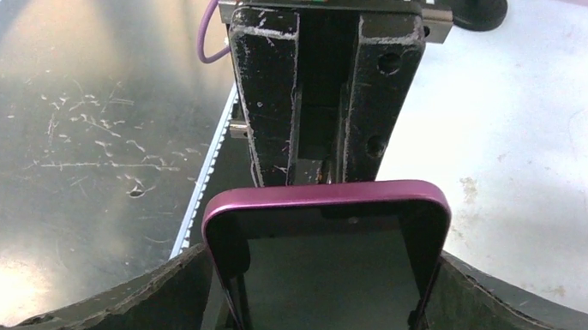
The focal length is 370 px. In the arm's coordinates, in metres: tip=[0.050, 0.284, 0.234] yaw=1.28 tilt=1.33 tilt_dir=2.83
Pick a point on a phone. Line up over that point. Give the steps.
Phone: pixel (325, 249)
Where the gripper would land: (312, 250)
Error right in the image ≈ 0.001 m
Error up in the image ≈ -0.012 m
Image right, in the arm's axes = (cos(yaw), sin(yaw)) = (cos(1.28), sin(1.28)) = (0.287, 0.958)
Image up, in the arm's axes = (-sin(yaw), cos(yaw)) = (-0.958, 0.287)
Move = error right × image right + error up × image up = 0.001 × (0.287, 0.958) + (-0.012) × (-0.958, 0.287) = (0.012, -0.002) m
Target = tip + move = (0.050, 0.284) + (0.012, -0.002) = (0.062, 0.282) m
Distance to move = √(0.012² + (-0.002)²) = 0.012 m
Lined up before moving (within 0.02 m)? 0.012 < 0.02, so yes
